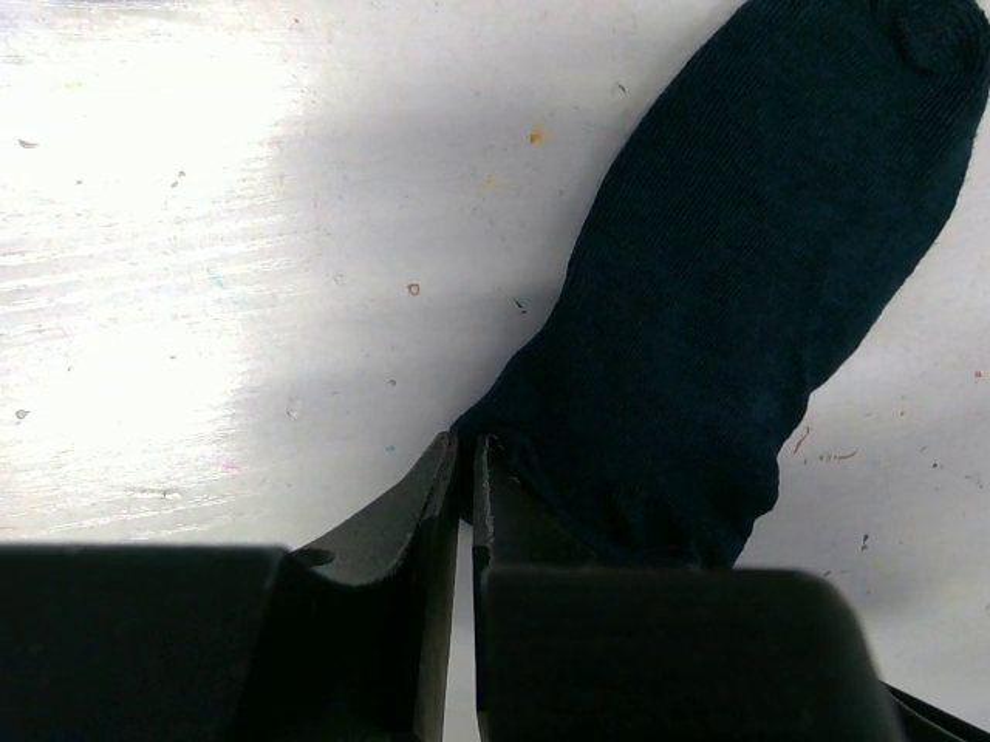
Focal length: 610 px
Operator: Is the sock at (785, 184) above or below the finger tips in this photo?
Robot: The sock at (785, 184) appears above the finger tips in the photo.
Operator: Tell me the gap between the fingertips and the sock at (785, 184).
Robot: It measures 3.8 inches.
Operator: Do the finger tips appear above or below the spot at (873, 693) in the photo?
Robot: In the photo, the finger tips are above the spot at (873, 693).
